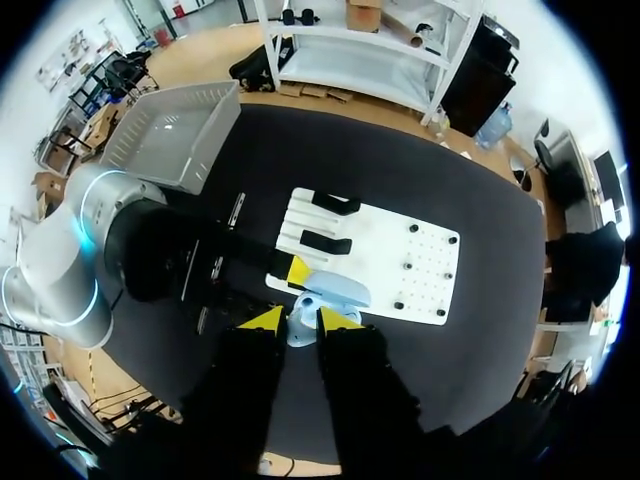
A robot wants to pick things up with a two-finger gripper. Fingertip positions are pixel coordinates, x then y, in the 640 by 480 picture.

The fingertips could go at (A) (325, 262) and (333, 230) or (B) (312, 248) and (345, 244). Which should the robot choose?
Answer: A

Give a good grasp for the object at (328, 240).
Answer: [[321, 259], [328, 231]]

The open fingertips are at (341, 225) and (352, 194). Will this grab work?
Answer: Yes

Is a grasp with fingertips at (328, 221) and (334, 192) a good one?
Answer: Yes

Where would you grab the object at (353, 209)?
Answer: [[308, 196], [362, 209]]

